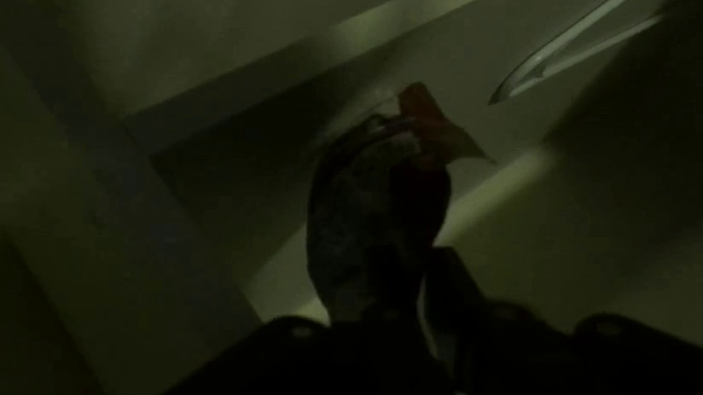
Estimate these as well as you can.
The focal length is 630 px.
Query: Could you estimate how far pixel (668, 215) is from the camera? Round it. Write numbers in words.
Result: Seventy-five centimetres
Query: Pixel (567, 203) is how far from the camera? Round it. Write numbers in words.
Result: Seventy-one centimetres
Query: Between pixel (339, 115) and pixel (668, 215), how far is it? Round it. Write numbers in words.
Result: Sixty-six centimetres
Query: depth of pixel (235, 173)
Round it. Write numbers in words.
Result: Nineteen centimetres
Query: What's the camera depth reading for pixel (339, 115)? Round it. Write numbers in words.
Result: Twenty-one centimetres
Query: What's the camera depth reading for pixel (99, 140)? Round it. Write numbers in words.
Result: Thirteen centimetres
